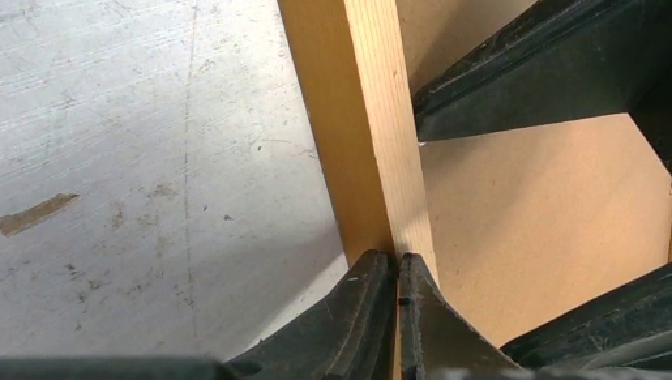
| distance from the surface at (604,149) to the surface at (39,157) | 24.2 centimetres |
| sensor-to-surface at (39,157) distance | 10.0 centimetres |
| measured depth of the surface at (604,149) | 26.1 centimetres |
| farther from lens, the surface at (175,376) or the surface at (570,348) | the surface at (570,348) |
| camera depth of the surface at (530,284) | 23.5 centimetres |
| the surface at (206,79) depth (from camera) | 11.7 centimetres |
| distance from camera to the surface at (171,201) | 11.8 centimetres |
